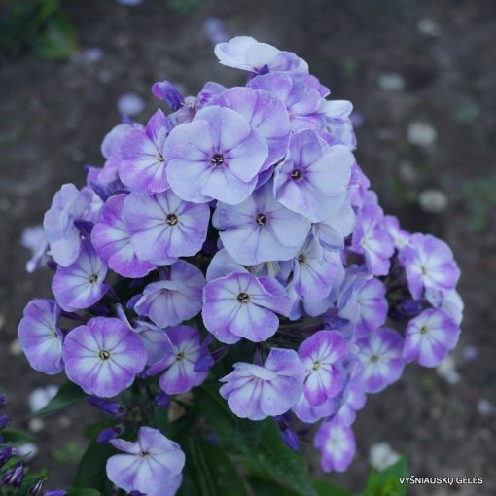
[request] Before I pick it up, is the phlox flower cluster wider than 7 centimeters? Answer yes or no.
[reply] Yes
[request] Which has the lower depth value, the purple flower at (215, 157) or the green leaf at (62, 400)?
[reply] That would be the purple flower.
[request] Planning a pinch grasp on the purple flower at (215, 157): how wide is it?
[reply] My estimate is 3.2 centimeters.
